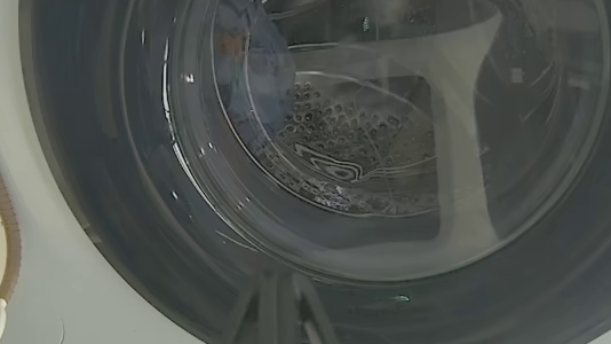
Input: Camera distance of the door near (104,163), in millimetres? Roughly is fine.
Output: 373 mm
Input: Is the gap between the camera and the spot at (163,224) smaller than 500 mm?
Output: Yes
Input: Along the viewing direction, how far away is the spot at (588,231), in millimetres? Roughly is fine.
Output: 375 mm
